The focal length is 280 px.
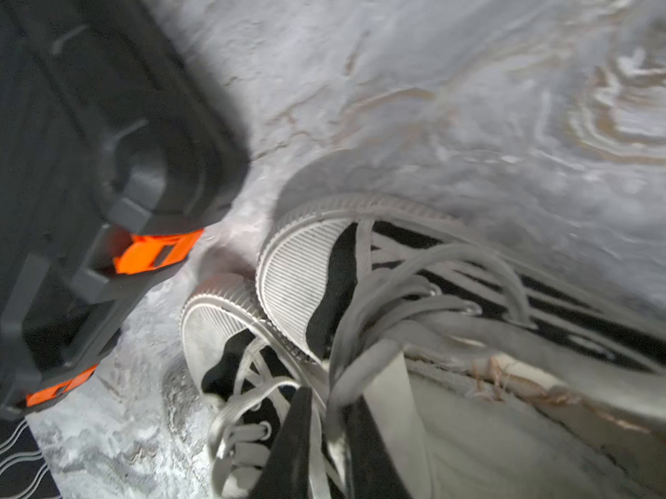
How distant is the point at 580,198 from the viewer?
0.131 metres

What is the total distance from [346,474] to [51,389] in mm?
327

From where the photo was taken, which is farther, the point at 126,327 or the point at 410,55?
the point at 126,327

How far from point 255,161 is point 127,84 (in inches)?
3.06

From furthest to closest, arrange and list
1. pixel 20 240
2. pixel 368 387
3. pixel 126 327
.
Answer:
pixel 126 327 > pixel 20 240 > pixel 368 387

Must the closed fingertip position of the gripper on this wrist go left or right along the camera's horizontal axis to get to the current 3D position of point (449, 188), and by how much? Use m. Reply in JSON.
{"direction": "right", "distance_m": 0.063}

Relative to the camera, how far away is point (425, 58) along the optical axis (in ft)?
0.476

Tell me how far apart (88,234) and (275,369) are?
0.133m

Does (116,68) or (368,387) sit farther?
(116,68)

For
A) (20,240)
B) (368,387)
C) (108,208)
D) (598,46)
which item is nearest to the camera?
(368,387)

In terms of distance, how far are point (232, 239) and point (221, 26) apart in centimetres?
13.7

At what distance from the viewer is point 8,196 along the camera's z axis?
181mm

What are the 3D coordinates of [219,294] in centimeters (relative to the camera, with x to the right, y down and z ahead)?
(-8.0, 3.0, 19.8)

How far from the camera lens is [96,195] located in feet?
0.471

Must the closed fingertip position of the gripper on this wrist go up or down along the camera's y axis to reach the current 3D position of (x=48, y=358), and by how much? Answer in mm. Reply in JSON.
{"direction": "down", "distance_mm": 37}

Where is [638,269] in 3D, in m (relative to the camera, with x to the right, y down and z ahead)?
(0.138, 0.008, 0.128)

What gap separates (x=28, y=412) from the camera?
273 millimetres

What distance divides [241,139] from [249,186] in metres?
0.031

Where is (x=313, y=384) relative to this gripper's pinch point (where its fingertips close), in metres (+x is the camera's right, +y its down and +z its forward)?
(-0.012, 0.034, 0.091)

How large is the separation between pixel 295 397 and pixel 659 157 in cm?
17.2

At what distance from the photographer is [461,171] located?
0.484ft

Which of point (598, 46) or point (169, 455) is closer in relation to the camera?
point (598, 46)

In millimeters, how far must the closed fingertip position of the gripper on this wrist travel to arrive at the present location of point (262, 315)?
106

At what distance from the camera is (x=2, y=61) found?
0.524 ft

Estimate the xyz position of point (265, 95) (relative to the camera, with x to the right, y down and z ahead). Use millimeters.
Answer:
(-45, -95, 183)

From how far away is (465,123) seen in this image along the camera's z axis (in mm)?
143

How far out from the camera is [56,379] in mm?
242
